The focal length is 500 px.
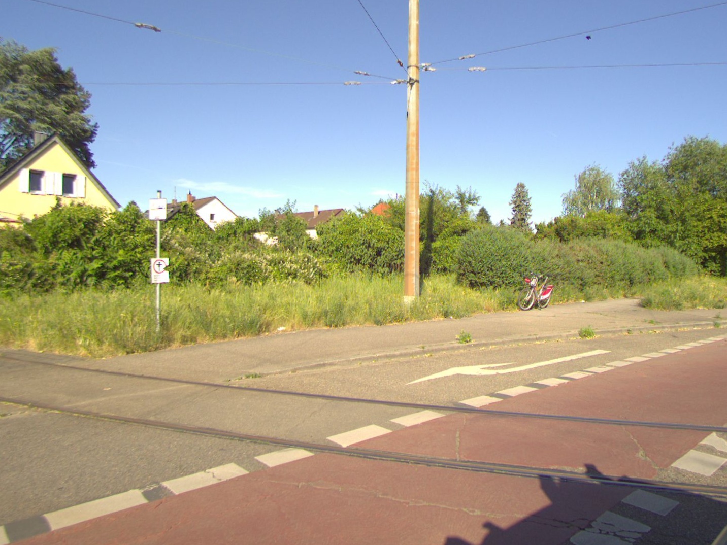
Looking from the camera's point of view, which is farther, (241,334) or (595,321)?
(595,321)

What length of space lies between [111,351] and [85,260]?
511 centimetres

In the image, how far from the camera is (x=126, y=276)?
12587mm

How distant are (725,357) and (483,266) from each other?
7933 mm

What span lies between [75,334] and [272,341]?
321cm

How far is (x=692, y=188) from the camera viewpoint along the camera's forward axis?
32645 mm

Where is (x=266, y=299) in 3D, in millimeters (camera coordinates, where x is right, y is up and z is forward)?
(-2137, -562, 11075)

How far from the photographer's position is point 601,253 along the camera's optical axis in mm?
20886

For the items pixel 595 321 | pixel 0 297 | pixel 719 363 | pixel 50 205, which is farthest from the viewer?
pixel 50 205

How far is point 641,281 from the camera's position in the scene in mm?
22362

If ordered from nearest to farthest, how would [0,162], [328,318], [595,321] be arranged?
[328,318]
[595,321]
[0,162]

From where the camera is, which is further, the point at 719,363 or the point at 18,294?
the point at 18,294

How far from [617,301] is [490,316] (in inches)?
307

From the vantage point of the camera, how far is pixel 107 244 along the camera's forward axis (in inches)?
491

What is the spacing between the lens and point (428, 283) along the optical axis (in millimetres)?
16029

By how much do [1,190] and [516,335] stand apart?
29502mm

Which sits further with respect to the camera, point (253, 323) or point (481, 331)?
point (481, 331)

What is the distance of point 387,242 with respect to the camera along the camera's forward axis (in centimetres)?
1734

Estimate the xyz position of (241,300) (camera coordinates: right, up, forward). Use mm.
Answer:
(-2481, -539, 10256)

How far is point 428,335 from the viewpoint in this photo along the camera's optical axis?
10008 mm

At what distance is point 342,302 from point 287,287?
1935mm

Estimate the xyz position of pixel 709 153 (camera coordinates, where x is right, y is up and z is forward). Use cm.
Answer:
(2418, 802, 3526)

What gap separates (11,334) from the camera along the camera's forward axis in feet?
28.6
